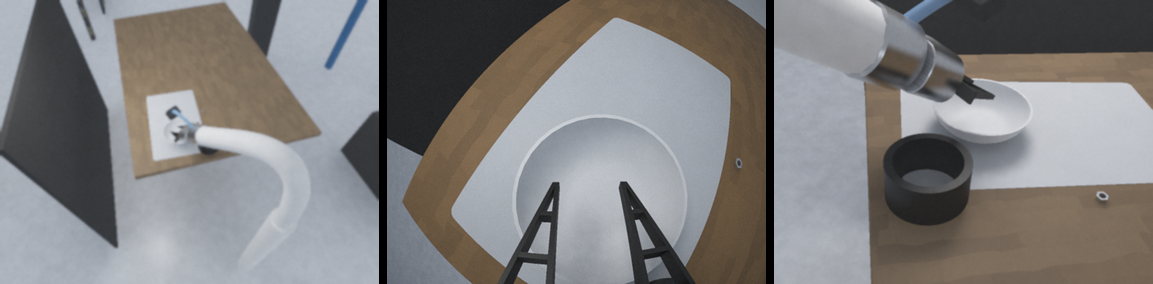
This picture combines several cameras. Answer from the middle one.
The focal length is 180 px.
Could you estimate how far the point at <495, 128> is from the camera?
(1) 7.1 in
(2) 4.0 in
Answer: 1
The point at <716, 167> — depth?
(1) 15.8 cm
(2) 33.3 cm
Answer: 1
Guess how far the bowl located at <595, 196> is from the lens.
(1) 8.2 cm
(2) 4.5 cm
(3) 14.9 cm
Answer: 3
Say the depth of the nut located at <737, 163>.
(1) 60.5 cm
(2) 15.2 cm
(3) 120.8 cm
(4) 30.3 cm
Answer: 2
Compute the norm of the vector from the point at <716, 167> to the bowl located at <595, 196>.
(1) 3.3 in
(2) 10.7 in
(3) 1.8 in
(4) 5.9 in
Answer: 4
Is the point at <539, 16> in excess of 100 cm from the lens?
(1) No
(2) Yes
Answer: 1
